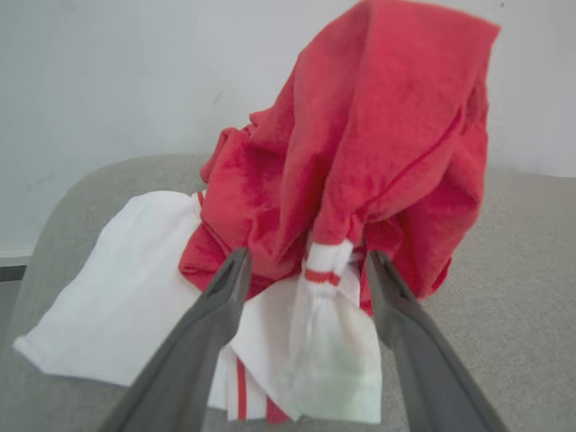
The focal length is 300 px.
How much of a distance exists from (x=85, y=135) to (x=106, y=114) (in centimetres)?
4.0

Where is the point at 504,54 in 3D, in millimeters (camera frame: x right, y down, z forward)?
(320, -240, 413)

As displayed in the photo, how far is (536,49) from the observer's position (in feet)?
1.361

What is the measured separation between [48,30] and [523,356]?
1.611ft

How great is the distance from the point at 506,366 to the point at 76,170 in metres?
0.502

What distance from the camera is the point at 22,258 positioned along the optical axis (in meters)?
0.477

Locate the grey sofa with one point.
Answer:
(560, 300)

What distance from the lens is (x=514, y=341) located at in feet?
0.565

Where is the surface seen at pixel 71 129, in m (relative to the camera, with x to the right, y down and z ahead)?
(-0.259, -0.103, 0.371)

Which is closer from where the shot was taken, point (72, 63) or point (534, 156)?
point (72, 63)

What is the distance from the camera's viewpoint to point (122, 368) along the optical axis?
15.1cm

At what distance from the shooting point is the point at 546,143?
21.20 inches

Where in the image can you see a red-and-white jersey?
(373, 138)

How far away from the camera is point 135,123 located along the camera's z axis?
1.260ft

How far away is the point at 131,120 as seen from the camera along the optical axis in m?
0.380

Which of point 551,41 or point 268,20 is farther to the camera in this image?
point 551,41

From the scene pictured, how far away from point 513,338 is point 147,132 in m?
0.438

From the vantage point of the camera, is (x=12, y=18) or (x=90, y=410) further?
(x=12, y=18)

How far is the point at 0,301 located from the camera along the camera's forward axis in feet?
1.598
